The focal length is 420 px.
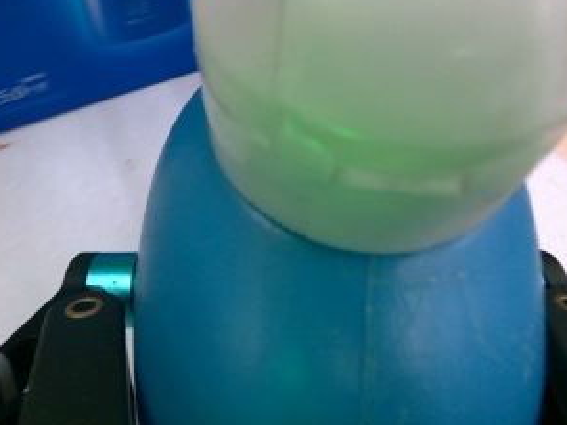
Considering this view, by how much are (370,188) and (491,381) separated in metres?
0.033

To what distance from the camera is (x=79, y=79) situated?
0.922ft

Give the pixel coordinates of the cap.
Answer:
[389, 90]

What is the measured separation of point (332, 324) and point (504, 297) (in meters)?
0.030

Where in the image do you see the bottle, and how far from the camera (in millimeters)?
[332,341], 60 millimeters

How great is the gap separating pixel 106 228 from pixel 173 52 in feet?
0.467

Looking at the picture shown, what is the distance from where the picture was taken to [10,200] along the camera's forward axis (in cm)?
25.6

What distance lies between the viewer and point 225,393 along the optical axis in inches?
2.38

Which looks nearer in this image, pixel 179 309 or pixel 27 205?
pixel 179 309

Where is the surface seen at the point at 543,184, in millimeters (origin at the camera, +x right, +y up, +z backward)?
(183, 20, -304)

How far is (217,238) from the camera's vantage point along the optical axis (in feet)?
0.224

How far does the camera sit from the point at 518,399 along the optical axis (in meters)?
0.063

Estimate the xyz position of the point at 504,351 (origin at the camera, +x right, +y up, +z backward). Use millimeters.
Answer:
(33, -21, -65)

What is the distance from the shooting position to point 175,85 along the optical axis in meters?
0.322

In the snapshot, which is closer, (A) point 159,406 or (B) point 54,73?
(A) point 159,406

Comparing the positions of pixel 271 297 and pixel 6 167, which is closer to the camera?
pixel 271 297

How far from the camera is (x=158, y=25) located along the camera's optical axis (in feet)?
0.923

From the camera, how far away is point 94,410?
0.175 feet

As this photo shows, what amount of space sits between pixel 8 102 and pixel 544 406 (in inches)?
12.52
